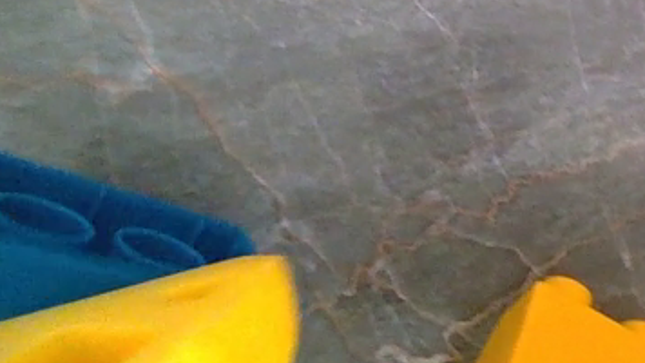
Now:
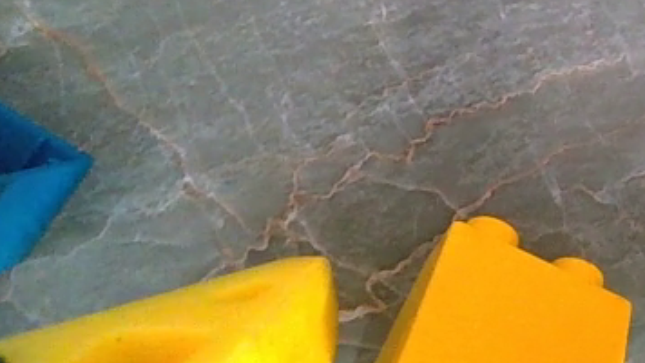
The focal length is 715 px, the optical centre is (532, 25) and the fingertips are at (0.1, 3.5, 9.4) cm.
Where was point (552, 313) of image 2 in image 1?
out of view
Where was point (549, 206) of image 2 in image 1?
[620, 269]
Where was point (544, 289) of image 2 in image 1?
[619, 352]
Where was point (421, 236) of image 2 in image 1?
[498, 291]
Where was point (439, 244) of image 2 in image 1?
[520, 301]
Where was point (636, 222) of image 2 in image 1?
out of view
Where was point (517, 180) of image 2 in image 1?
[590, 243]
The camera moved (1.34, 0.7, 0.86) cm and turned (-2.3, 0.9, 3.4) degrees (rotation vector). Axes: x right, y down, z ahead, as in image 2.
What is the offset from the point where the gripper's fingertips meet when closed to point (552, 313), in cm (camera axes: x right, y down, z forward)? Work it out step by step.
Same point in image 1: out of view, so can't triangulate
Depth ≈ 10.5 cm
Right of the camera = (x - centre x) · depth / focal length = (552 - 532) · 10.5 / 715 = 0.3 cm
Down from the camera = (y - centre y) · depth / focal length = (313 - 25) · 10.5 / 715 = 4.2 cm
From the fingertips = (right, down, depth) - fingertips = (0.3, 4.2, 10.5) - (0.1, 3.5, 9.4) = (0.2, 0.7, 1.1) cm
Between the fingers? maybe
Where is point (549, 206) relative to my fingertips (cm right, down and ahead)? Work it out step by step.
Same point in image 1: (620, 269)
Lens distortion: small
With the camera's turn undone = (620, 269) rotated by (2.3, -0.9, -3.4) degrees = (621, 232)
Shift in x = 621 - 549 = 72 px
Pixels from centre = 621 - 532 = 89 px
Depth = (focal length · move right - pixels from centre · move ahead) / shift = (715 · 1.34 - 89 · 0.86) / 72 = (958.1 - 76.54) / 72 = 881.56 / 72 = 12.2 cm
Right of the camera = (x - centre x) · depth / focal length = (549 - 532) · 12.2 / 715 = 0.3 cm
Down from the camera = (y - centre y) · depth / focal length = (206 - 25) · 12.2 / 715 = 3.1 cm
From the fingertips = (right, down, depth) - fingertips = (0.3, 3.1, 12.2) - (0.1, 3.5, 9.4) = (0.2, -0.4, 2.8) cm
Between the fingers? no
